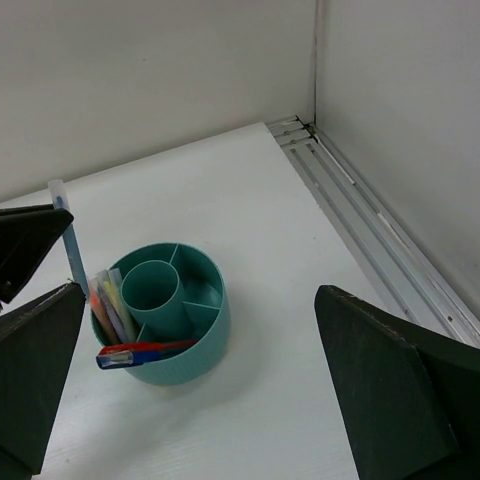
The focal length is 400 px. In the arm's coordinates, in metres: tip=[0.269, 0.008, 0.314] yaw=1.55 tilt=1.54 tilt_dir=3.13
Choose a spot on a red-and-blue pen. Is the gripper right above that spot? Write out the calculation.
Red-and-blue pen: at (142, 350)
Where the gripper would land: (255, 456)
Gap right in the picture ≈ -0.095 m
Gap up in the picture ≈ 0.076 m
Picture right, in the arm's axes = (cos(yaw), sin(yaw)) = (cos(1.55), sin(1.55)) = (0.021, 1.000)
Picture up, in the arm's axes = (-sin(yaw), cos(yaw)) = (-1.000, 0.021)
Move = gap right × picture right + gap up × picture up = -0.095 × (0.021, 1.000) + 0.076 × (-1.000, 0.021) = (-0.078, -0.093) m
Goal = tip + move = (0.269, 0.008) + (-0.078, -0.093) = (0.191, -0.085) m
Distance to move = √((-0.078)² + (-0.093)²) = 0.121 m
Lined up (within 0.02 m)? 0.121 ≥ 0.02, so no
